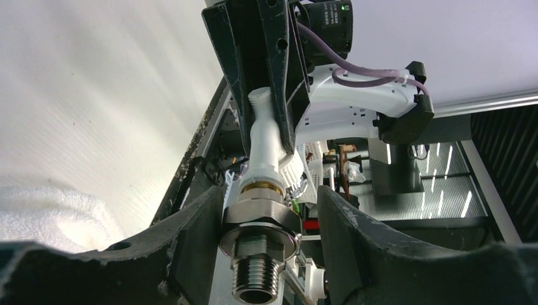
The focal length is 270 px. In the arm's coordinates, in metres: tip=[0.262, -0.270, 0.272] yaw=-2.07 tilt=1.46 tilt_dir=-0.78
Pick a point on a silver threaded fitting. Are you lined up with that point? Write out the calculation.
Silver threaded fitting: at (254, 290)
Spot straight below the gripper: (269, 187)
Offset right in the picture ~ -0.022 m
Offset up in the picture ~ -0.050 m
Picture right, in the arm's axes = (cos(yaw), sin(yaw)) = (cos(-2.07), sin(-2.07)) = (-0.479, -0.878)
Picture up, in the arm's axes = (-sin(yaw), cos(yaw)) = (0.878, -0.479)
Move = offset right * picture right + offset up * picture up = -0.022 * (-0.479, -0.878) + (-0.050) * (0.878, -0.479) = (-0.033, 0.043) m
New position = tip + move = (0.262, -0.270) + (-0.033, 0.043) = (0.229, -0.227) m
Distance to move = sqrt((-0.033)**2 + 0.043**2) = 0.054 m
Lined up (within 0.02 m)? 0.054 >= 0.02, so no
